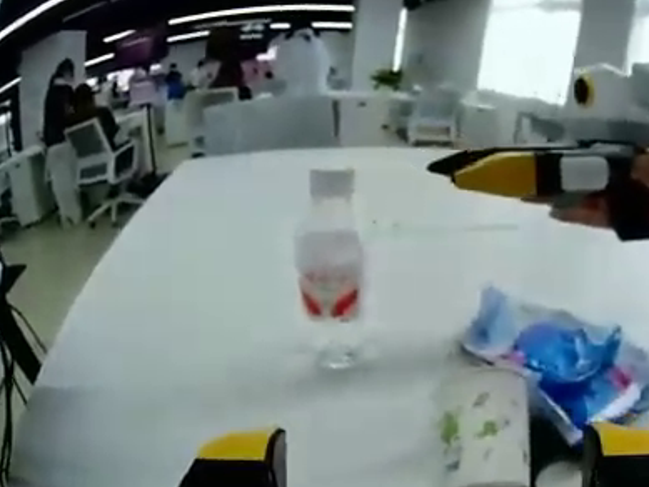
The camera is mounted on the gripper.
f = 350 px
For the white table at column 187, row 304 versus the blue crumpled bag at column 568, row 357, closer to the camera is the blue crumpled bag.
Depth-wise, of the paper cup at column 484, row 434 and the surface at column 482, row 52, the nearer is the paper cup at column 484, row 434.
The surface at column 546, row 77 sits 280.8 cm from the camera.
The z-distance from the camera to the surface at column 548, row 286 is 40.3 cm.
